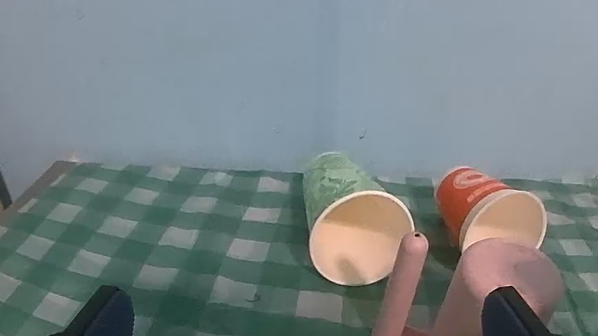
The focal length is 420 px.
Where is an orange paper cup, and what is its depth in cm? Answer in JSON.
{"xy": [477, 206], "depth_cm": 33.3}
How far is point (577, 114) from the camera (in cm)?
48.1
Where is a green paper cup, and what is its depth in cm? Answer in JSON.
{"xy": [359, 224], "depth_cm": 36.9}
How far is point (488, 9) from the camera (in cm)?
42.9
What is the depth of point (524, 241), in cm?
35.5
